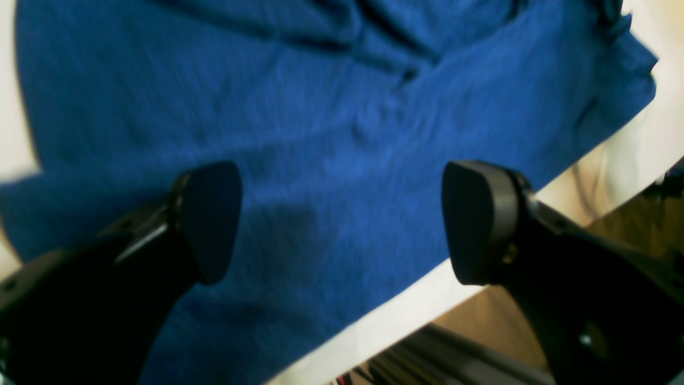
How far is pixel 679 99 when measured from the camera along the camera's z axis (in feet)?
1.32

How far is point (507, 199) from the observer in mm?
70

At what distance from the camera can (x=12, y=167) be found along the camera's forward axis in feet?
0.47

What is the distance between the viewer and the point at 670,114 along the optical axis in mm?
396

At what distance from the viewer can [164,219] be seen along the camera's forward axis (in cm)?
6.9

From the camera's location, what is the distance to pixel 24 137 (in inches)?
5.69

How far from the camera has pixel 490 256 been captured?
0.248ft

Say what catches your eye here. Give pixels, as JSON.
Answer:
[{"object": "fabric", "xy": [331, 107]}]
